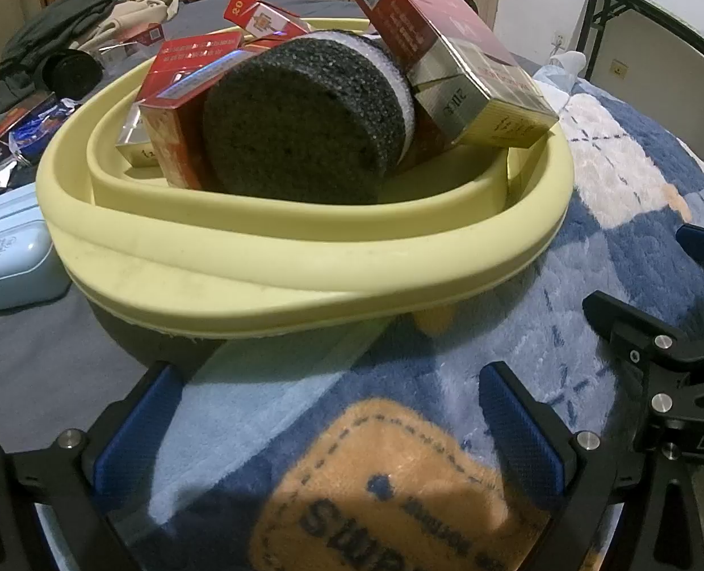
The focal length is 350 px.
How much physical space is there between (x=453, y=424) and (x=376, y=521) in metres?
0.038

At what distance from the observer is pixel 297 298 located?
69 millimetres

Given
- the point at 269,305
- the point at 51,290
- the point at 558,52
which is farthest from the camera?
the point at 558,52

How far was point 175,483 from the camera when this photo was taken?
78 mm

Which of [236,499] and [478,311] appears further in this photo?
[478,311]

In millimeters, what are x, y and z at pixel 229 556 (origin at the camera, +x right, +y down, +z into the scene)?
(-32, 76, 70)

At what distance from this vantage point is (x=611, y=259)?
130 millimetres

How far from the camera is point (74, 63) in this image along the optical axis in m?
0.191

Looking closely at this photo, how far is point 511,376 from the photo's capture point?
0.097 meters

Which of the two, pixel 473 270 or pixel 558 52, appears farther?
pixel 558 52

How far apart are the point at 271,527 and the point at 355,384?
0.050m

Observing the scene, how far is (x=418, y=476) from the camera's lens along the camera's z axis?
8.9 centimetres

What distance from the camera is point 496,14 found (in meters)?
1.319

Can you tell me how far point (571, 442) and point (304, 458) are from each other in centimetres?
7.2

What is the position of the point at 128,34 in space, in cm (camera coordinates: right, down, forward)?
(-26.2, -30.1, 26.8)

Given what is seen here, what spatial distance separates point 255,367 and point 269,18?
0.203 meters

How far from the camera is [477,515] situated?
0.267 ft

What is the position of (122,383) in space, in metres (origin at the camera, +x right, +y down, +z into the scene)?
(-0.082, 0.037, 0.103)

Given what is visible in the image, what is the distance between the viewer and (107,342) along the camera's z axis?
11.2cm

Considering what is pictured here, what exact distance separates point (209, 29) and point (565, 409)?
0.470 m

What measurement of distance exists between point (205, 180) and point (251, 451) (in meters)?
0.092

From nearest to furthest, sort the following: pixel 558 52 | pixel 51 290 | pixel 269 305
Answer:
1. pixel 269 305
2. pixel 51 290
3. pixel 558 52

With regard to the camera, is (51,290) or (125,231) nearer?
(125,231)
